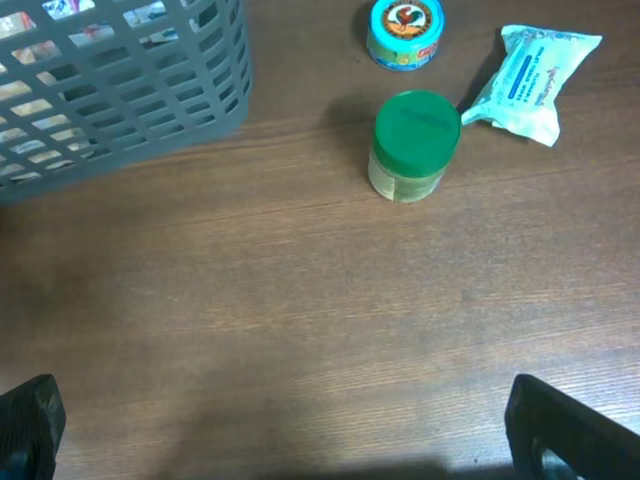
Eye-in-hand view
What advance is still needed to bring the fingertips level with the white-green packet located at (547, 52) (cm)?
Looks like 36.4 cm.
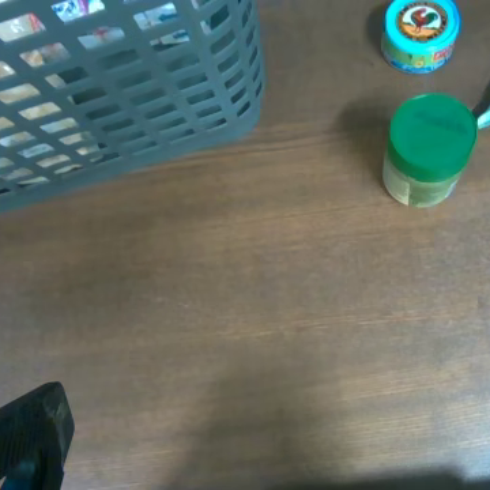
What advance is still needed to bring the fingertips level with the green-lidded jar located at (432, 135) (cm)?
Looks like 26.9 cm.
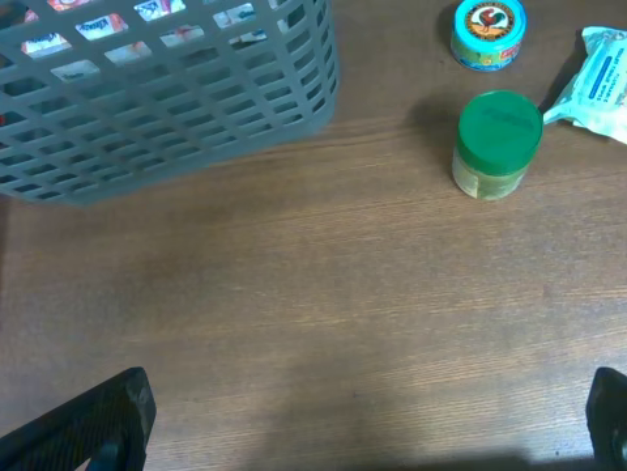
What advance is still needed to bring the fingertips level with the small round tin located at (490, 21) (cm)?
Looks like 40.7 cm.
